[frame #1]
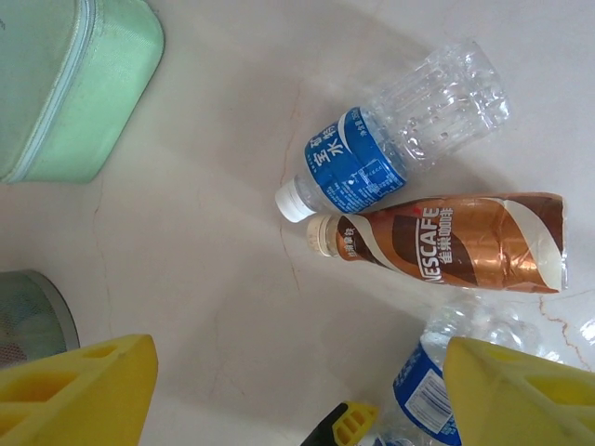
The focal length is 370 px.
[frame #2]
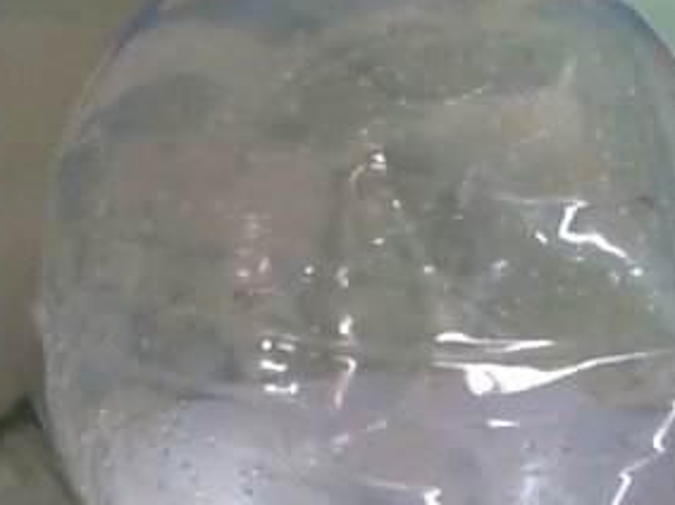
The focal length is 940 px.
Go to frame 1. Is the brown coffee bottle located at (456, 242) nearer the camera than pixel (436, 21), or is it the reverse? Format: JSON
{"result": "brown coffee bottle located at (456, 242)"}
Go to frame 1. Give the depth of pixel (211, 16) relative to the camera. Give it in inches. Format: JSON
{"result_in": 13.7}
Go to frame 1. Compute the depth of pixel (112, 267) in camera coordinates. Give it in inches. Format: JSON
{"result_in": 17.2}
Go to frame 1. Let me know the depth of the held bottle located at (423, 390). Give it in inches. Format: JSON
{"result_in": 8.9}
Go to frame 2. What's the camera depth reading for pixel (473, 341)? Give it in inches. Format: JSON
{"result_in": 2.8}
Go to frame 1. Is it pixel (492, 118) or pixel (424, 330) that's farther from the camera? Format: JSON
{"result": "pixel (424, 330)"}
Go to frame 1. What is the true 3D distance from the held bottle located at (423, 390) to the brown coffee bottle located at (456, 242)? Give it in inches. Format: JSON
{"result_in": 3.8}
